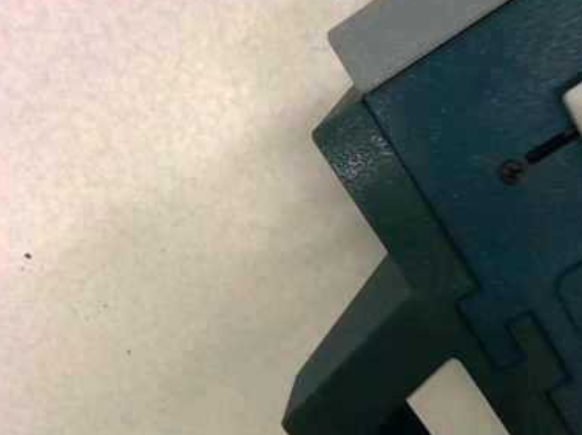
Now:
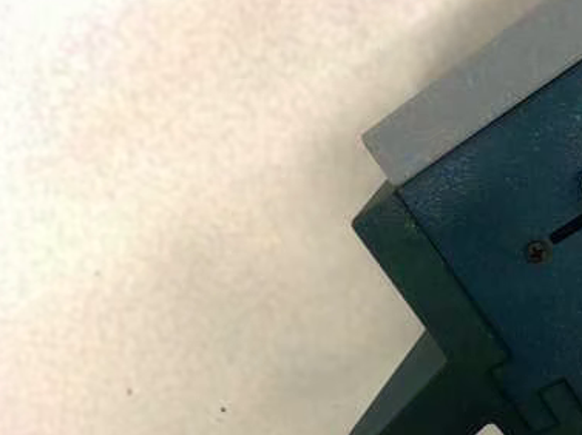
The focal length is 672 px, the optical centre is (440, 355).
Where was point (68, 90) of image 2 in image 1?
out of view
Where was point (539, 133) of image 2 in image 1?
moved
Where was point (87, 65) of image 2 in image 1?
out of view
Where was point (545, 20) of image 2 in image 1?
out of view
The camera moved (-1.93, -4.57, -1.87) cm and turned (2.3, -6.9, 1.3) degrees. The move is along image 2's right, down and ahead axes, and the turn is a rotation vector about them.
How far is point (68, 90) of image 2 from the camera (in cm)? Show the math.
Same point in image 1: out of view, so can't triangulate
Estimated depth ~ 18.8 cm
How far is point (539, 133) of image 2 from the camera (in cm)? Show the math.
Same point in image 1: it moved, so can't triangulate
Estimated depth ~ 11.5 cm
